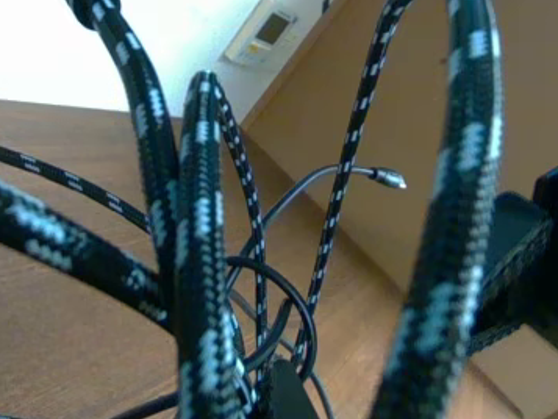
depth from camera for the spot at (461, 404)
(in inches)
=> 31.0
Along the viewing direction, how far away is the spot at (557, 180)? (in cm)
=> 19.3
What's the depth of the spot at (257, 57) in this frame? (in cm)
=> 92.9
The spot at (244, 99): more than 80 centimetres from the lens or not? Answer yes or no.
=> Yes.
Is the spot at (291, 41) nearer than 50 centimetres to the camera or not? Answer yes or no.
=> No.
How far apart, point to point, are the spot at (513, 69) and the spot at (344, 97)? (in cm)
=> 30.3
